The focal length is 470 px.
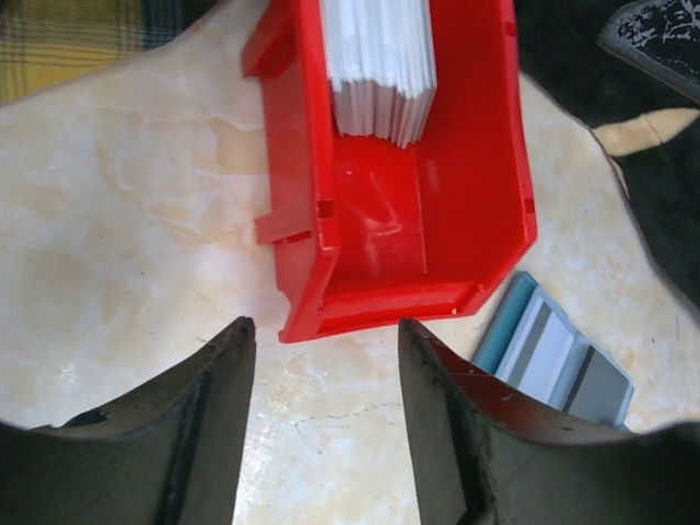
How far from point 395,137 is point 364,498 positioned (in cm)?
20.8

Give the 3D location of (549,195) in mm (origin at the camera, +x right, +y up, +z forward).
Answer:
(150, 51, 363)

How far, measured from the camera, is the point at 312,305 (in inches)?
8.00

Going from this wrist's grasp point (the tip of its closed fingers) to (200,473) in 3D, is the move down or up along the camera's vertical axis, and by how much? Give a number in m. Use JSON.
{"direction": "down", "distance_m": 0.020}

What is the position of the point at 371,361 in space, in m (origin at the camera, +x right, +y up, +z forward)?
(0.012, -0.058, 0.278)

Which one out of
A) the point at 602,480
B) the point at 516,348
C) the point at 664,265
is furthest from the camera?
the point at 664,265

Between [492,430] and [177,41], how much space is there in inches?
9.48

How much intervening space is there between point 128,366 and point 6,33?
0.15 meters

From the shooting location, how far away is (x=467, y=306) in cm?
26.6

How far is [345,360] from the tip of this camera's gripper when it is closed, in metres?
0.13

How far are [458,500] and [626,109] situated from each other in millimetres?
366

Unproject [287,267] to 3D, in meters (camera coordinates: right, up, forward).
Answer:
(-0.030, -0.002, 0.225)

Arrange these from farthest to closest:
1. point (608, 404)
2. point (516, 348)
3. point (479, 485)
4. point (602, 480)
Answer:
point (608, 404), point (516, 348), point (479, 485), point (602, 480)

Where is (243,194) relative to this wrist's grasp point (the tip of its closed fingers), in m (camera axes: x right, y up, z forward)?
(-0.048, 0.055, 0.097)

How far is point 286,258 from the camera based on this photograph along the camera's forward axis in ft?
0.74

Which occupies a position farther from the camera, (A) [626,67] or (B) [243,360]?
(A) [626,67]

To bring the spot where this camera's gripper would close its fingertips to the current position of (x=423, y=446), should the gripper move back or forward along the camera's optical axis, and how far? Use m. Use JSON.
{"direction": "back", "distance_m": 0.038}

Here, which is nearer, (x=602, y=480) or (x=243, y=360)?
(x=602, y=480)

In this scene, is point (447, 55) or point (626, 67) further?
point (626, 67)

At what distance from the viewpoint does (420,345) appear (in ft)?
0.38

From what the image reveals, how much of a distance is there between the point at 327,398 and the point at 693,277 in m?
0.33

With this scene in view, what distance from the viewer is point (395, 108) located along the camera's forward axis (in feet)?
0.75

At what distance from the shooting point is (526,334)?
1.058 ft

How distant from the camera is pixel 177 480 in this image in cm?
7.3

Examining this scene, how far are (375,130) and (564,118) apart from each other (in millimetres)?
190

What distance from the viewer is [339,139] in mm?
275

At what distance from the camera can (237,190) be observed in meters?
0.24
